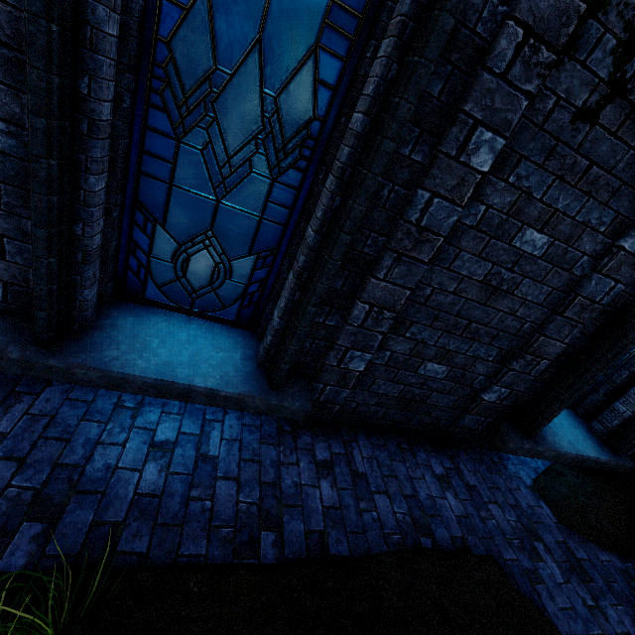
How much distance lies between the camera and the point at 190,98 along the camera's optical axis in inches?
85.0

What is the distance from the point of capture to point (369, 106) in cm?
194

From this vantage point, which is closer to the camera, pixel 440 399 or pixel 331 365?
pixel 331 365

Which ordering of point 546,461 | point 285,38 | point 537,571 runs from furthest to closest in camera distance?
point 546,461 > point 537,571 > point 285,38

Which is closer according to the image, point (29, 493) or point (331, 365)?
point (29, 493)

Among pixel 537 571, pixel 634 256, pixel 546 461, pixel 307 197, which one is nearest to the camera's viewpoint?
pixel 307 197

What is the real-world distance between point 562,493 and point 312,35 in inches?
221

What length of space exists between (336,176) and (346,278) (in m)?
0.80

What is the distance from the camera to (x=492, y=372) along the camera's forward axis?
3.53 meters

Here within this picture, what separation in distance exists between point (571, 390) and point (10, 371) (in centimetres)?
517

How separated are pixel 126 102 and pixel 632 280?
453 centimetres

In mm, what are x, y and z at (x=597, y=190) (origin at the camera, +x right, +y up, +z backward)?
(2217, 1009, -2512)

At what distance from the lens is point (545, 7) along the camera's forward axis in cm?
179

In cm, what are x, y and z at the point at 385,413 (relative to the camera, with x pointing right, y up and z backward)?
(78, -110, -365)

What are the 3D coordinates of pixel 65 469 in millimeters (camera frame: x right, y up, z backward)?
(-1786, -1081, -2254)

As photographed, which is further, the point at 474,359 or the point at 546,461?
the point at 546,461

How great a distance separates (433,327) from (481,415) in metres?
1.58

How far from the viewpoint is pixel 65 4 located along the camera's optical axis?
1452mm

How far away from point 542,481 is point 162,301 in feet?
17.0

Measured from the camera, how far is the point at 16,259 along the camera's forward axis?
7.16 feet

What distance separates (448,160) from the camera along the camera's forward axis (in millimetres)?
2164

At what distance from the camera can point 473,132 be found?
6.86 feet

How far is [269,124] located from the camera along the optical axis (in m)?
2.30
